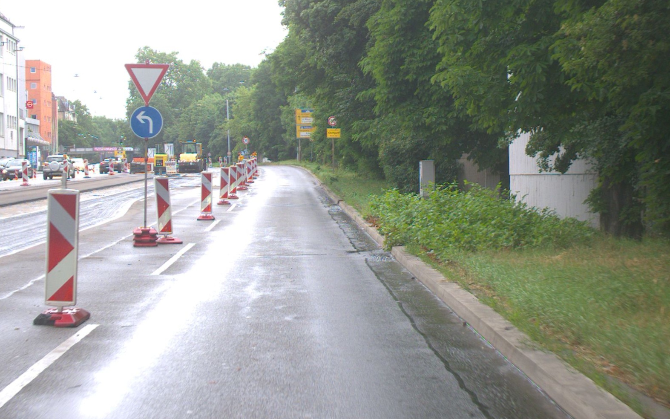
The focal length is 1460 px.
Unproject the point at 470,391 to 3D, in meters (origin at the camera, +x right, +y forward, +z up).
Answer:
(0.90, 9.78, -1.21)

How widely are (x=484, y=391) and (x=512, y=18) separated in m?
15.6

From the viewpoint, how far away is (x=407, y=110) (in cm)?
4133

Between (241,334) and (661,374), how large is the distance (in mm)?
4840

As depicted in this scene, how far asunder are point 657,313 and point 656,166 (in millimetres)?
9766

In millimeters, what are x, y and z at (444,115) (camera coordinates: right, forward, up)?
(2930, 39291, 2507)

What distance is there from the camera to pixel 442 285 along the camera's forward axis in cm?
1747

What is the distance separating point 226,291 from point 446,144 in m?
29.6

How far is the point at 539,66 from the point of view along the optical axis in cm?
2382

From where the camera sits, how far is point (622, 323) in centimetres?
1144

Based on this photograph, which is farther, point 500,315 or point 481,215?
point 481,215

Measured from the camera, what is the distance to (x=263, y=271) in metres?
20.0

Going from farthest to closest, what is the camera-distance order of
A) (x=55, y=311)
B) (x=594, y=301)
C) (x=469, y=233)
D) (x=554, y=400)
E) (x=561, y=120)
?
(x=561, y=120) > (x=469, y=233) > (x=55, y=311) > (x=594, y=301) > (x=554, y=400)

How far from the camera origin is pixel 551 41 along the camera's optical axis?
2402 centimetres

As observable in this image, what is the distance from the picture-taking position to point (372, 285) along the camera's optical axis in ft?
59.1

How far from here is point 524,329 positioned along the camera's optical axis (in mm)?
12158

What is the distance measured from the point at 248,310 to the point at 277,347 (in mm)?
2881

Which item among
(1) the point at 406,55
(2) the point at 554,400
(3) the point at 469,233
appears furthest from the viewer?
(1) the point at 406,55

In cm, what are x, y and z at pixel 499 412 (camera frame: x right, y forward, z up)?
(100, 894, -123)

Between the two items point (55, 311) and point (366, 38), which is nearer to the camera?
point (55, 311)

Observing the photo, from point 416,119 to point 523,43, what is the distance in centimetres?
1674

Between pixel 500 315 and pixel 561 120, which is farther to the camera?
pixel 561 120

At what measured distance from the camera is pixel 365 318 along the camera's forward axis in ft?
47.1
